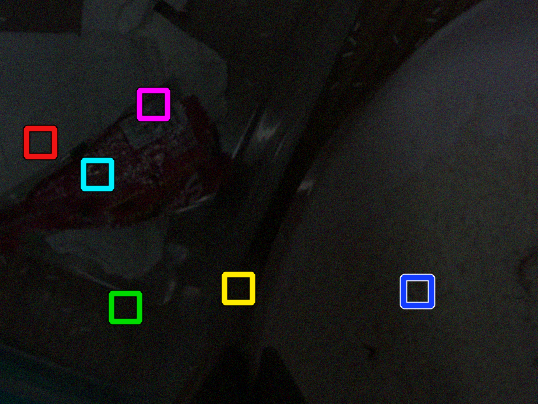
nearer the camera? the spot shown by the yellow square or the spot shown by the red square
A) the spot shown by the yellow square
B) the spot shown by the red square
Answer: B) the spot shown by the red square
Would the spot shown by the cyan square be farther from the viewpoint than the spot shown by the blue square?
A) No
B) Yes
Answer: B) Yes
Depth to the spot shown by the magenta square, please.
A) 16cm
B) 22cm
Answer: B) 22cm
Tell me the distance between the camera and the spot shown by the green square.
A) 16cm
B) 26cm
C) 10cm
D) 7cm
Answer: B) 26cm
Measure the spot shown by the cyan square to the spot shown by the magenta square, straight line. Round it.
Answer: 5cm.
